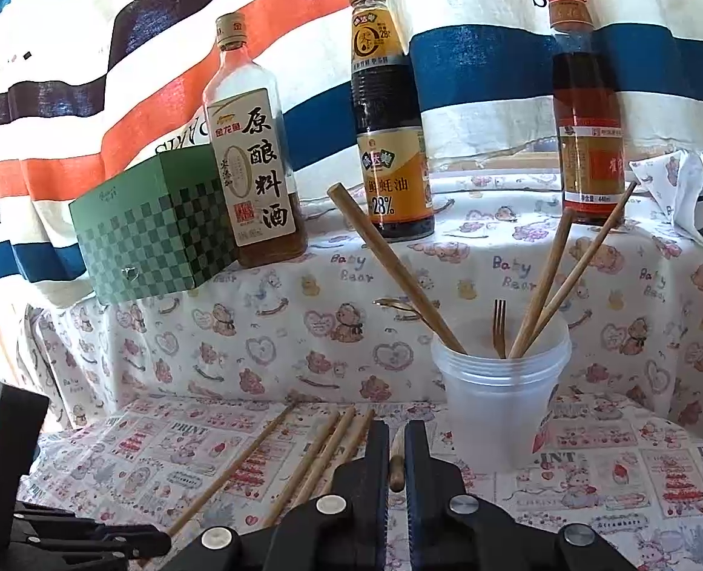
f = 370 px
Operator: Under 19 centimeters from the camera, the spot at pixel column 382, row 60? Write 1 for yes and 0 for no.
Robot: 0
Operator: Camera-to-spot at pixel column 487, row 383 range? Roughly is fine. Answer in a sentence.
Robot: The distance between the camera and the spot at pixel column 487, row 383 comes out to 20 centimeters.
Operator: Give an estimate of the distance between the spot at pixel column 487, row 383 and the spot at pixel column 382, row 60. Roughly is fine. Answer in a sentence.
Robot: The distance separating the spot at pixel column 487, row 383 and the spot at pixel column 382, row 60 is roughly 26 centimeters.
